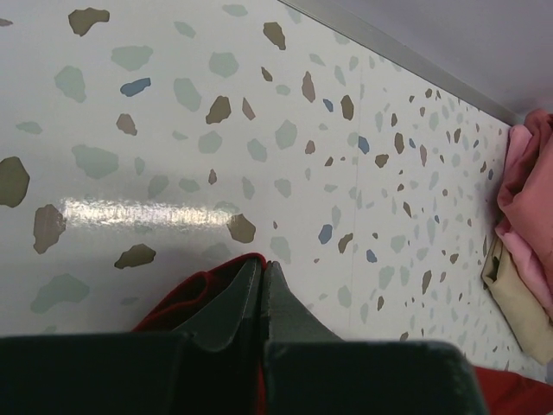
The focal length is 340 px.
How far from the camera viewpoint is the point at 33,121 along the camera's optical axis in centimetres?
14.2

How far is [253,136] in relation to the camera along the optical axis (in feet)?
0.688

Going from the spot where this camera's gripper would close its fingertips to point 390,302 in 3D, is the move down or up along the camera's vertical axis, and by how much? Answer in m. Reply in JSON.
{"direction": "down", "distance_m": 0.057}

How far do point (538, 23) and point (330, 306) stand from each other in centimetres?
30.1

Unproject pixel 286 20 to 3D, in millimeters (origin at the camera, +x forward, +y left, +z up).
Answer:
(224, -3, 127)

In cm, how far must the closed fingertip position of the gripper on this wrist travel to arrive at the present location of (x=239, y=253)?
5.9

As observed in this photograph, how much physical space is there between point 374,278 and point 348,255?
39 millimetres

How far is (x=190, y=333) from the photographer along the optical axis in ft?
0.234

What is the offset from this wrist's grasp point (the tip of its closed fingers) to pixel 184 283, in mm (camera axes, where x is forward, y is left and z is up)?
(33, 44, -15)

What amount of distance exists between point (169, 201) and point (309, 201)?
9.9 centimetres

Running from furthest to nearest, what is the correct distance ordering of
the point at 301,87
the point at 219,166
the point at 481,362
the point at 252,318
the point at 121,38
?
the point at 481,362
the point at 301,87
the point at 219,166
the point at 121,38
the point at 252,318

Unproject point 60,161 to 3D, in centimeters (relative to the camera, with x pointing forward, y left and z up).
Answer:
(14.8, 9.9, 2.2)

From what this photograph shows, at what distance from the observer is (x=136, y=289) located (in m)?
0.168

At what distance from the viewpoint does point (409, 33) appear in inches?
11.56

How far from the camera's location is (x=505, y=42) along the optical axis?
311 millimetres

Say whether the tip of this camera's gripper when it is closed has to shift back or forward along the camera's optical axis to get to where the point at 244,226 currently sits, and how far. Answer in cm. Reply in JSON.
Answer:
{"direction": "forward", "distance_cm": 5.7}

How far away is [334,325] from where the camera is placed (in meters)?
0.254

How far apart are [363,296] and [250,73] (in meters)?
0.189

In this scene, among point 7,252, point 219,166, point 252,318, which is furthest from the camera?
point 219,166

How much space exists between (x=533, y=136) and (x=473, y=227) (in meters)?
0.168

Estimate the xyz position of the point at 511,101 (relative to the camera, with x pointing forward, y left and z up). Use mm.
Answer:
(436, -300, 142)

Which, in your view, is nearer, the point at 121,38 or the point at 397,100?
the point at 121,38

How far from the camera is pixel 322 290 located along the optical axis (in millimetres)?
246

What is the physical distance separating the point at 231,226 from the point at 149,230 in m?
0.047

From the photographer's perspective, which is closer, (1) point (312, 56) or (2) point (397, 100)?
(1) point (312, 56)

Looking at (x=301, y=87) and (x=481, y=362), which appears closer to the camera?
(x=301, y=87)

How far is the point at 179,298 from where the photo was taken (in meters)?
0.177
